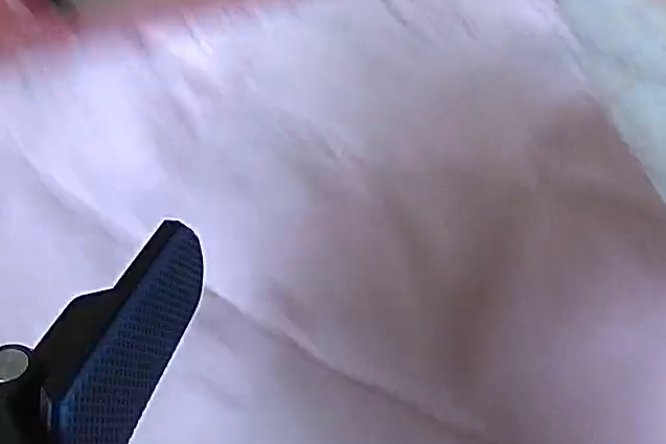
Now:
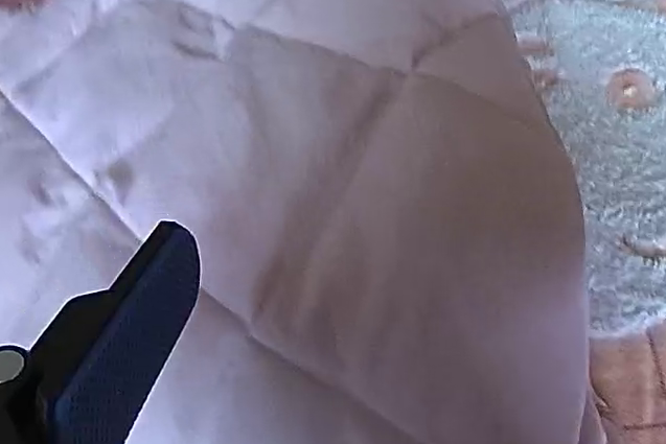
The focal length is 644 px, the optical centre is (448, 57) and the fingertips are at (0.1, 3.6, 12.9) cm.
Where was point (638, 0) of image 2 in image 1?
out of view
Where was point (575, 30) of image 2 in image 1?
[659, 114]
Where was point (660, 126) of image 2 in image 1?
out of view
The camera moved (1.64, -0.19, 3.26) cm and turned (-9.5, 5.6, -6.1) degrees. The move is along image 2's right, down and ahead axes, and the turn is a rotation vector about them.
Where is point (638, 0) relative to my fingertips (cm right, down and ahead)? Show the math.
In image 1: out of view, so can't triangulate
Depth by eye ≈ 31.7 cm
Right of the camera ≈ 9.7 cm
Down from the camera ≈ -2.9 cm
From the fingertips = (right, down, depth) - fingertips = (9.7, -2.9, 31.7) - (0.1, 3.6, 12.9) = (9.6, -6.5, 18.8) cm
Between the fingers? no
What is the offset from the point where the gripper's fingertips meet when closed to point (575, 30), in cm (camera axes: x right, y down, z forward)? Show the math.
In image 1: (659, 114)
Lens distortion: too large to triangulate
Depth by eye ≈ 31.2 cm
Right of the camera = (x - centre x) * depth / focal length = (575 - 448) * 31.2 / 644 = 6.2 cm
Down from the camera = (y - centre y) * depth / focal length = (30 - 57) * 31.2 / 644 = -1.3 cm
From the fingertips = (right, down, depth) - fingertips = (6.2, -1.3, 31.2) - (0.1, 3.6, 12.9) = (6.1, -4.9, 18.3) cm
Between the fingers? no
